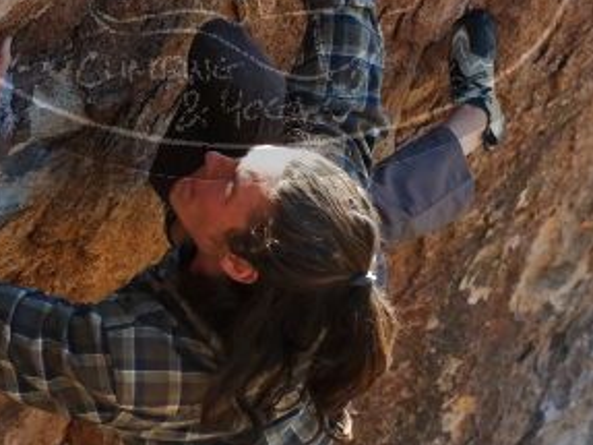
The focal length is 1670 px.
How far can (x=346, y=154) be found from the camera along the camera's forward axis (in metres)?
2.11

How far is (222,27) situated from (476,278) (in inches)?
43.4

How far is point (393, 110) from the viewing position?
105 inches

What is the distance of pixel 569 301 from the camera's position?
11.0 ft

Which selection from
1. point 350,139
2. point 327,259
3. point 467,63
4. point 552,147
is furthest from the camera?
point 552,147

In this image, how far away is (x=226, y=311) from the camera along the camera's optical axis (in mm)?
1927

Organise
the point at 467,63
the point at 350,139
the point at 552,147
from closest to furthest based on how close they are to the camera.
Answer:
the point at 350,139
the point at 467,63
the point at 552,147

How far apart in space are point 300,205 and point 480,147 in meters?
1.14

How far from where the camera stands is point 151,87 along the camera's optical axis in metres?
2.36

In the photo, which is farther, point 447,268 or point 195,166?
point 447,268

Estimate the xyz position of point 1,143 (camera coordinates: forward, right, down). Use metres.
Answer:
(2.19, -0.39, -0.10)

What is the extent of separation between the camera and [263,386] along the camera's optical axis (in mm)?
1928

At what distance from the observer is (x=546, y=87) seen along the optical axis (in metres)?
2.88

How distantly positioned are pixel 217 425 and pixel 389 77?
83cm

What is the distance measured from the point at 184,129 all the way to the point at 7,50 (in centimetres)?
32

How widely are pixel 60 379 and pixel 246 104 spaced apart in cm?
43

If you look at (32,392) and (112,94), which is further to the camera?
(112,94)

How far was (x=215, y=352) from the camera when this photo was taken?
1921 mm

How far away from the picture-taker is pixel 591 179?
10.4 feet

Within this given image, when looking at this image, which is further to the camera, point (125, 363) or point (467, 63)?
point (467, 63)

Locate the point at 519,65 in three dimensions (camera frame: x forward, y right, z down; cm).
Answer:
(279, 37, -26)

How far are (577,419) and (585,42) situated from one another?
0.97 meters

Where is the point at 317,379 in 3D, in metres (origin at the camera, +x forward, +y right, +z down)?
(1.98, 0.02, 0.19)
